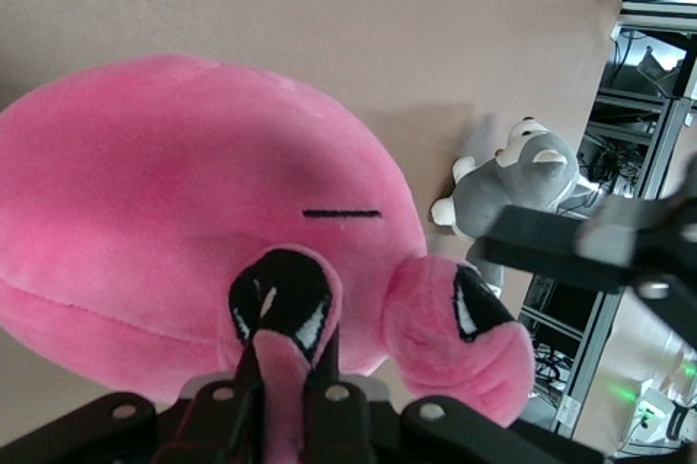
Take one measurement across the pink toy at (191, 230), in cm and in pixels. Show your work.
Physical size ≈ 19.3 cm
Endpoints: (0, 115), (510, 421)
Size in the image = √((510 − 0)² + (421 − 115)²) = 595 px
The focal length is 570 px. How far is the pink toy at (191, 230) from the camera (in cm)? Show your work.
Distance from the camera = focal length × physical size ÷ size in the image = 570 × 19.3 ÷ 595 = 18.5 cm
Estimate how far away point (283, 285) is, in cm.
14.9
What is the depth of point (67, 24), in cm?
42.6
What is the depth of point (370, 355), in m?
0.188
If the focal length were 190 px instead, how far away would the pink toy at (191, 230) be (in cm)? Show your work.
Distance from the camera = focal length × physical size ÷ size in the image = 190 × 19.3 ÷ 595 = 6.2 cm
